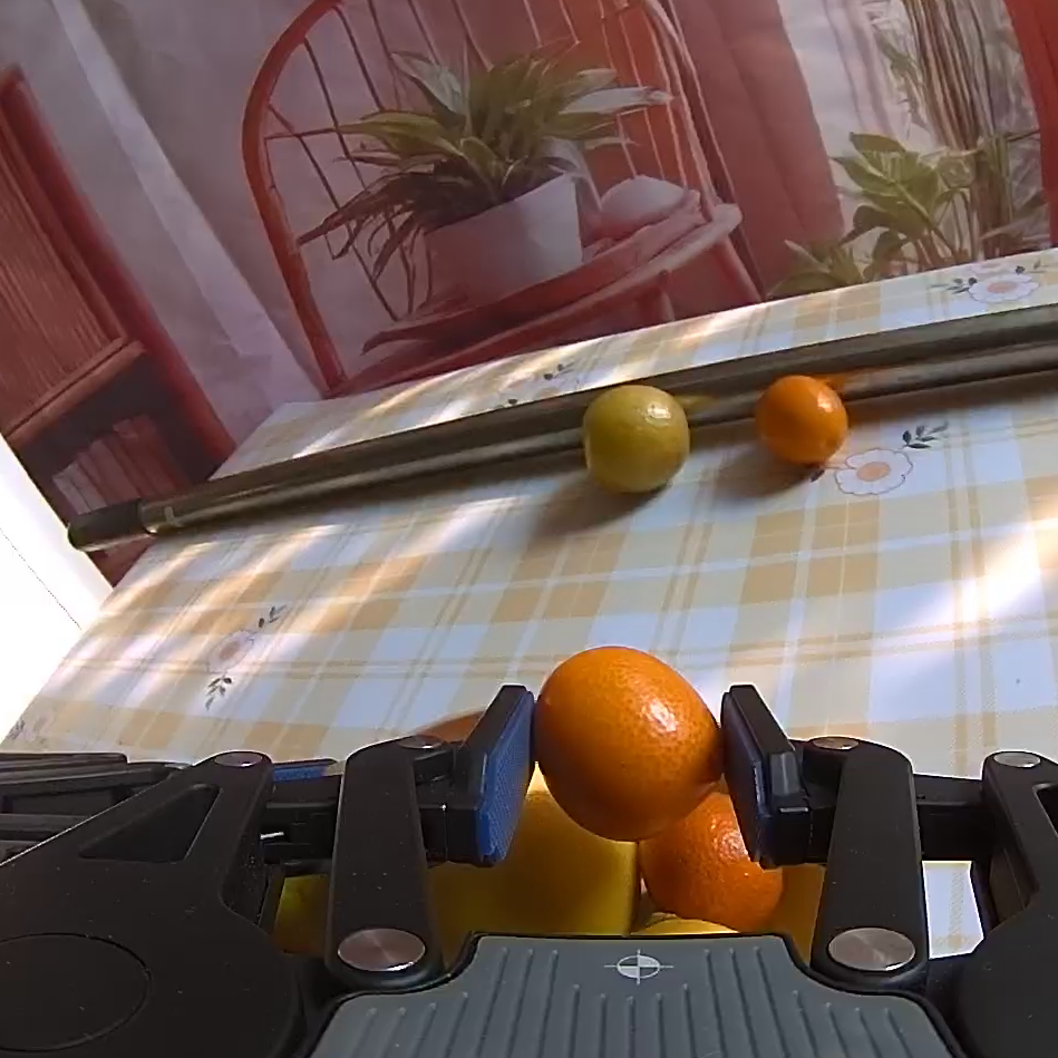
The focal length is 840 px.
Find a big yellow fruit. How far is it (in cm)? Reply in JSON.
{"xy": [632, 428], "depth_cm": 35.0}
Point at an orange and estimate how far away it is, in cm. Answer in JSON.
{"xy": [625, 740], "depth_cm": 12.8}
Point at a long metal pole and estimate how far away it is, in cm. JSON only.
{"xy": [986, 342], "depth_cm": 32.7}
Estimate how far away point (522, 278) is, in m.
0.744
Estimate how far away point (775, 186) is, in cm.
79.0
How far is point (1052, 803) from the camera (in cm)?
8.4
